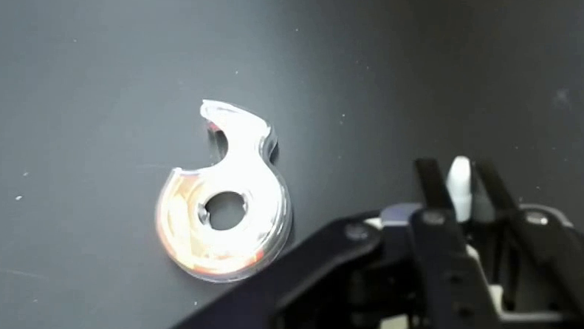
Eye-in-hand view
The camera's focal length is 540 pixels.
Q: So how far away from us is the tape at (238, 177) in this picture in inches? No need to be exact.
A: 11 inches
Q: Find the distance between pixel (252, 17) and the camera. (Unit: inches) No need to be exact.
A: 13 inches
Q: Would pixel (423, 282) be more than 6.3 inches from the camera in this shot? Return a boolean.
A: false
Q: distance camera pixel (502, 24)
(Unit: inches) No need to be exact.
A: 13 inches
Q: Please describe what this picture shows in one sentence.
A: The picture shows a small, clear tape dispenser lying on a dark, flat surface, with part of a gripper visible at the lower right.
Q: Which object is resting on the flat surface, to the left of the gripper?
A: A clear tape dispenser is resting on the flat surface to the left of the gripper.
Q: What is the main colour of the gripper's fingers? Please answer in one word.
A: Black
